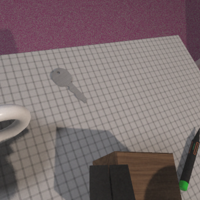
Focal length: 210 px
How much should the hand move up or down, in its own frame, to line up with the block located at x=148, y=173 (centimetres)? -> 3.0 down
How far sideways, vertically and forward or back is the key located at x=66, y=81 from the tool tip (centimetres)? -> 3.7 left, 0.3 up, 12.5 forward
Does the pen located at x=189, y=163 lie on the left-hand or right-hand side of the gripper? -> right
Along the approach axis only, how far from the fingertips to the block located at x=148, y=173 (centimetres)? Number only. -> 2.2
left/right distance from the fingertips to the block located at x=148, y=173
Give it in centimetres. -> 3.5 right
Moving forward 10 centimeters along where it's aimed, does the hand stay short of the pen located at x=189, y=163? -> nope
